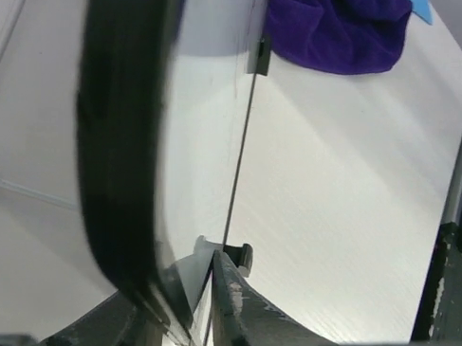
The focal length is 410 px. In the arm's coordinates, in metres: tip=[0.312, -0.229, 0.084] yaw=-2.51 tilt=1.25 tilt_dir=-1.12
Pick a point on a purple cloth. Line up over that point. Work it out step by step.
Purple cloth: at (337, 22)
Going straight down, the gripper lands at: (112, 289)
Offset right in the image ≈ 0.195 m
Offset up in the image ≈ 0.254 m
Image right, in the arm's axes = (cos(yaw), sin(yaw)) = (cos(-2.51), sin(-2.51)) = (-0.807, -0.590)
Image up, in the arm's axes = (-sin(yaw), cos(yaw)) = (0.590, -0.807)
Move = offset right × image right + offset up × image up = 0.195 × (-0.807, -0.590) + 0.254 × (0.590, -0.807) = (-0.008, -0.320) m
New position = tip + move = (0.312, -0.229) + (-0.008, -0.320) = (0.304, -0.549) m
Distance to move = √((-0.008)² + (-0.320)²) = 0.320 m
Lined up to begin with (within 0.02 m)? 0.320 ≥ 0.02, so no
